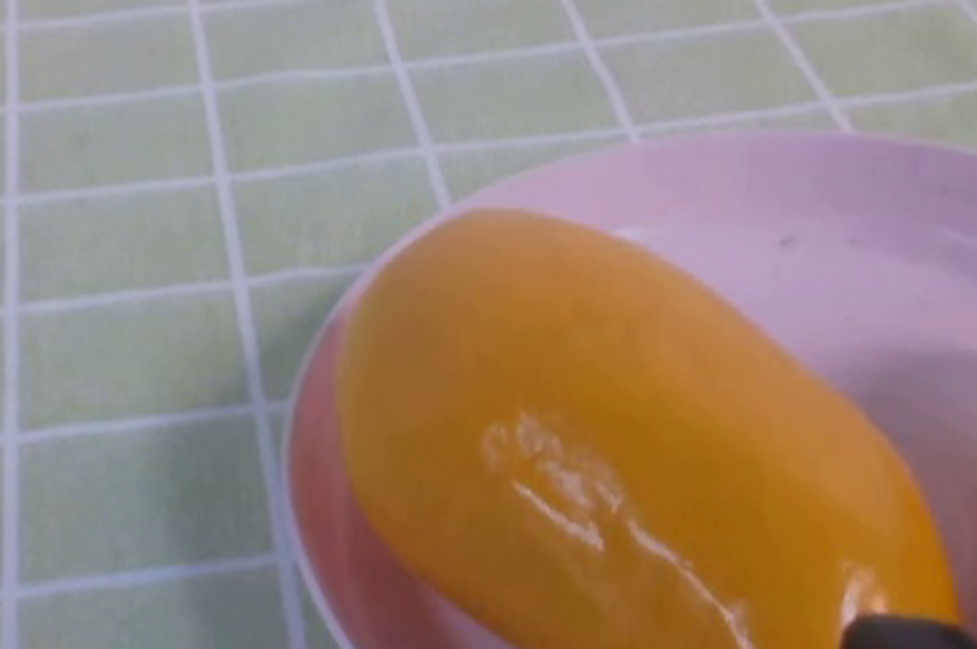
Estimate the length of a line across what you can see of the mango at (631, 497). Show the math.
Real span ~ 6.2 cm
Edge pixels: (517, 648), (759, 329)
Span in pixels = sqrt((759 - 517)**2 + (648 - 329)**2) = 400 px
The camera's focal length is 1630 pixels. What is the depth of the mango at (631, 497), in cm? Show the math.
Depth = focal length * real span / span in pixels = 1630 * 6.2 / 400 = 25.3 cm
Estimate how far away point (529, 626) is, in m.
0.238
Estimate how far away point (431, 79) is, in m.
0.404
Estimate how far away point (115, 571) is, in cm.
29.0
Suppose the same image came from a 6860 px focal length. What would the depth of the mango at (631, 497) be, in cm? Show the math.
Depth = focal length * real span / span in pixels = 6860 * 6.2 / 400 = 106.3 cm
